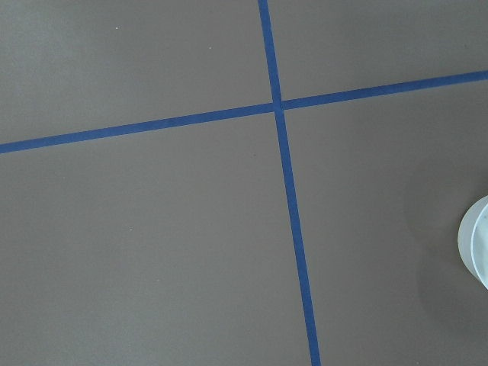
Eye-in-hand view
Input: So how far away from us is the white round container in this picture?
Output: Looks like 0.327 m.
